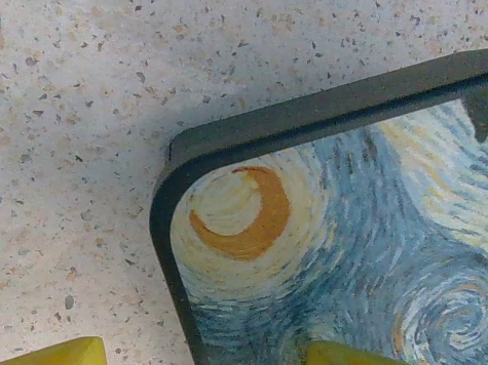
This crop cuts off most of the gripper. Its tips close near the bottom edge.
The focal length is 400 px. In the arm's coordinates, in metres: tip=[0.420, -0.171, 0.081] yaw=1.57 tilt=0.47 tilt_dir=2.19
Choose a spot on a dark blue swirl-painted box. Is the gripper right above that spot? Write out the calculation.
Dark blue swirl-painted box: pixel (352, 214)
Going straight down, the gripper lands at: (203, 361)
Error right in the picture ~ 0.026 m
Error up in the picture ~ 0.036 m
Picture right, in the arm's axes = (cos(yaw), sin(yaw)) = (cos(1.57), sin(1.57)) = (0.001, 1.000)
Picture up, in the arm's axes = (-sin(yaw), cos(yaw)) = (-1.000, 0.001)
Move = error right * picture right + error up * picture up = 0.026 * (0.001, 1.000) + 0.036 * (-1.000, 0.001) = (-0.036, 0.026) m
Goal = tip + move = (0.420, -0.171) + (-0.036, 0.026) = (0.384, -0.145) m
Length of the move = sqrt((-0.036)**2 + 0.026**2) = 0.044 m
Lined up (within 0.02 m)? 0.044 >= 0.02, so no
